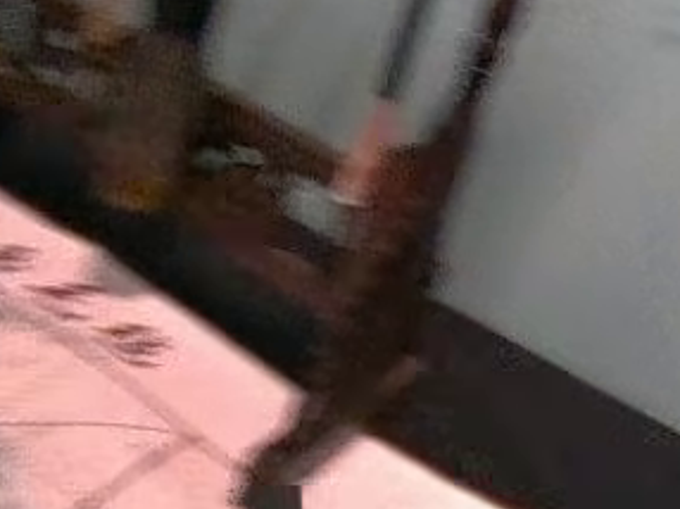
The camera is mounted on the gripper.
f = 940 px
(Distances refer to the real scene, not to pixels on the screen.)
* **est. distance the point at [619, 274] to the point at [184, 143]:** 8.1 in
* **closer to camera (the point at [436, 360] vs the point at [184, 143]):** the point at [184, 143]
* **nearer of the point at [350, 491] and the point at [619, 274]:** the point at [350, 491]
